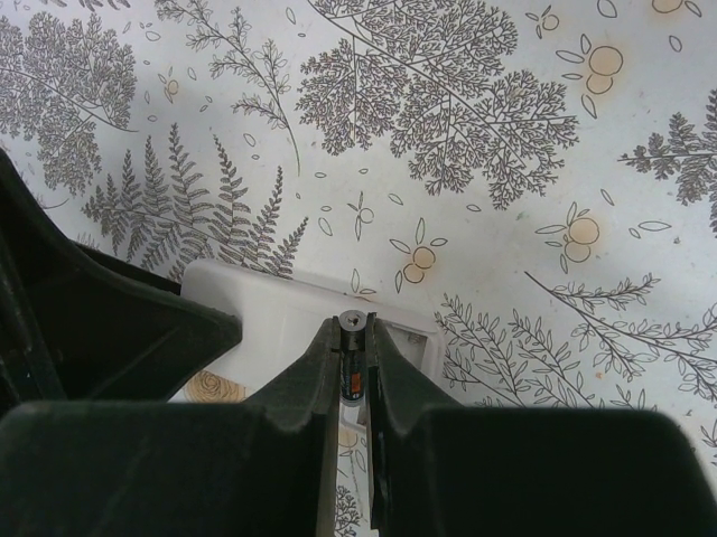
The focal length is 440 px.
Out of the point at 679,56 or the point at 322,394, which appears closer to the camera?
the point at 322,394

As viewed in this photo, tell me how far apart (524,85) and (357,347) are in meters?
0.116

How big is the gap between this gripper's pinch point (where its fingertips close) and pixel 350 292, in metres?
0.051

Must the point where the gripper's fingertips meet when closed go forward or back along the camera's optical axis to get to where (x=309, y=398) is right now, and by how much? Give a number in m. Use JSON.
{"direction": "back", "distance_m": 0.067}

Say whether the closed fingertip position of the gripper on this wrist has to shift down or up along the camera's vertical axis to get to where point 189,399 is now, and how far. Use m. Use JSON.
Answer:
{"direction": "down", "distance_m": 0.052}

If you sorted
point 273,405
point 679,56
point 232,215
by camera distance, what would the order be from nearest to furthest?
point 273,405, point 679,56, point 232,215

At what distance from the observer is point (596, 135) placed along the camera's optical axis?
15.6 centimetres

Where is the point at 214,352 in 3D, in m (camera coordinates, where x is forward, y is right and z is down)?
(0.190, -0.062, 0.034)

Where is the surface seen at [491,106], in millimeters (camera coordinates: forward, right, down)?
(169, 51, -64)

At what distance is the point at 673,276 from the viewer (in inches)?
5.89

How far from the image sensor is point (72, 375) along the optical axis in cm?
14.1

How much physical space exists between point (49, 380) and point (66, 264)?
0.109ft

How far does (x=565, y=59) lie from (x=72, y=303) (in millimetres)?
186

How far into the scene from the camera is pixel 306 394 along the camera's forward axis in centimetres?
8.4

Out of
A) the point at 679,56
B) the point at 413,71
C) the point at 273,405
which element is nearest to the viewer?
the point at 273,405

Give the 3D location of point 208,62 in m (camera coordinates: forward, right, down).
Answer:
(0.222, -0.076, -0.107)

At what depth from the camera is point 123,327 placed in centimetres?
15.2

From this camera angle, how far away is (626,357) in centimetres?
15.7

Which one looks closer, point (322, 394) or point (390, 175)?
point (322, 394)

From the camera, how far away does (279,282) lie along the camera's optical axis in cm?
19.7

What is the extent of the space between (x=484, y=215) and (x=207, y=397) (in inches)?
6.77

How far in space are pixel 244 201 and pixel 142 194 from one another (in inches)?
2.80

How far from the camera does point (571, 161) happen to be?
16.0 cm

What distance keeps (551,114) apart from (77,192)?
0.267 metres

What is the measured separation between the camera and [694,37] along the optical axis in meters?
0.143

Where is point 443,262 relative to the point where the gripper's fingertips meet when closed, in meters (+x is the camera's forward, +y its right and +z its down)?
(0.032, 0.036, -0.024)

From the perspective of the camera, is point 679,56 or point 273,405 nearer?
point 273,405
